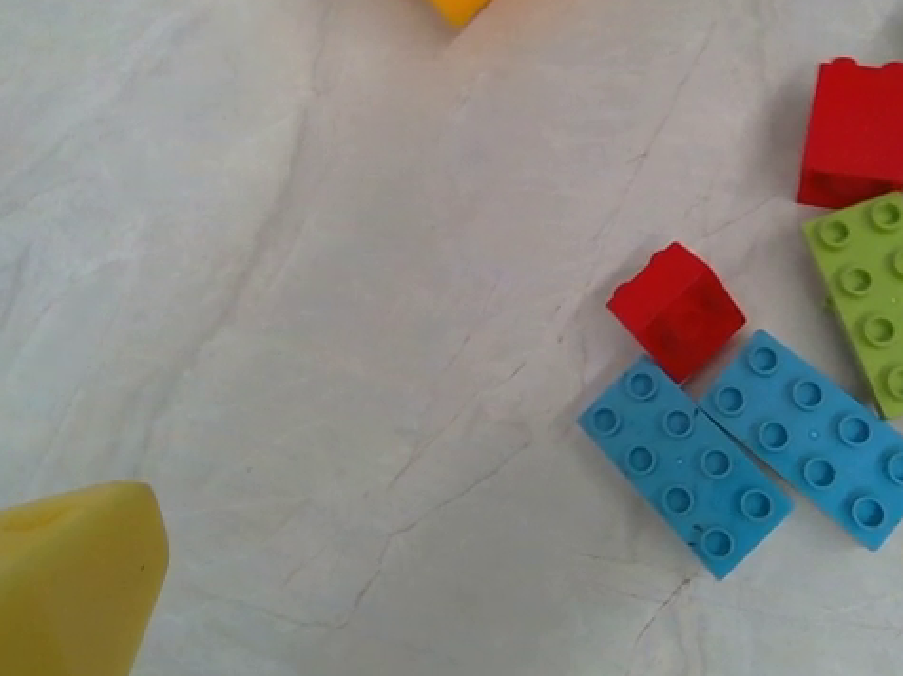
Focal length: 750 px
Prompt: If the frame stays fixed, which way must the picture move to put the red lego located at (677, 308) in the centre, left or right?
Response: left

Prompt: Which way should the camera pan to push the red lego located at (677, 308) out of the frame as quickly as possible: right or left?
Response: left

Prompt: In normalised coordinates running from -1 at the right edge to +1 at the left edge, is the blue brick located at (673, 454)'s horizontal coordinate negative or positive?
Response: negative

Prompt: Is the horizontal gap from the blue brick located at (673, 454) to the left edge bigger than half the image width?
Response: yes

